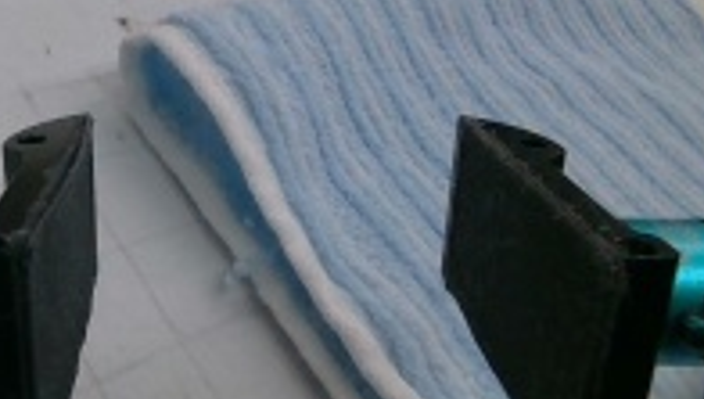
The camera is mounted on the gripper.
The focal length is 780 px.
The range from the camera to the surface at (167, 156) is 18 centimeters.
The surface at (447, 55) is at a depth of 25 centimeters.
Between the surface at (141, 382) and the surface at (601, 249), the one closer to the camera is the surface at (601, 249).
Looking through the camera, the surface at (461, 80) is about 25 centimeters away.
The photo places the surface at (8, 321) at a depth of 7 centimeters.
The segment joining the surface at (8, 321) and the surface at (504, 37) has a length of 23 centimeters.
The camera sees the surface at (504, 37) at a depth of 27 centimeters.
